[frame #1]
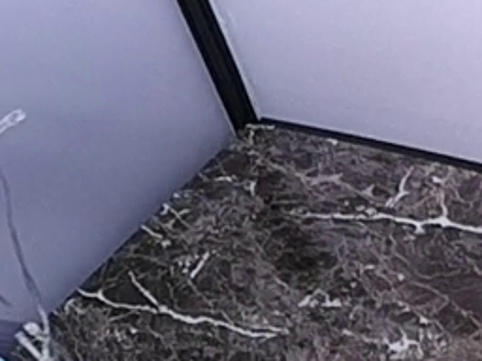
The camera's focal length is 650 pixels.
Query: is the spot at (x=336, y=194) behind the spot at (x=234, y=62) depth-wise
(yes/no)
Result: no
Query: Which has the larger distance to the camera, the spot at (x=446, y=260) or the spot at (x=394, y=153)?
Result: the spot at (x=394, y=153)
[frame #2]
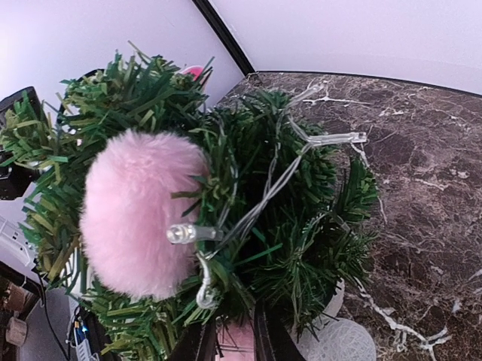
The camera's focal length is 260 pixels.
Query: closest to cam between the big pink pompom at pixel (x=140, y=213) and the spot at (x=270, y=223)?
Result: the big pink pompom at pixel (x=140, y=213)
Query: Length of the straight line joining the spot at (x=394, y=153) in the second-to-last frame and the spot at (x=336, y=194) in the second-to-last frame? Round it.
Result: approximately 9 centimeters
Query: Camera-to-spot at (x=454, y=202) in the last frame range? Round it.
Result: approximately 23 centimeters
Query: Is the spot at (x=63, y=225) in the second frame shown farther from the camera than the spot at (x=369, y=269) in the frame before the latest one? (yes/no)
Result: no
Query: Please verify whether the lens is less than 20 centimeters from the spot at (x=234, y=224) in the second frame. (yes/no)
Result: yes
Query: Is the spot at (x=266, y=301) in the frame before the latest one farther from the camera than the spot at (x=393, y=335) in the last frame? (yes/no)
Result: yes
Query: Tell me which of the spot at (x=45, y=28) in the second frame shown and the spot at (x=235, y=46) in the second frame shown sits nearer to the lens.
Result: the spot at (x=45, y=28) in the second frame shown
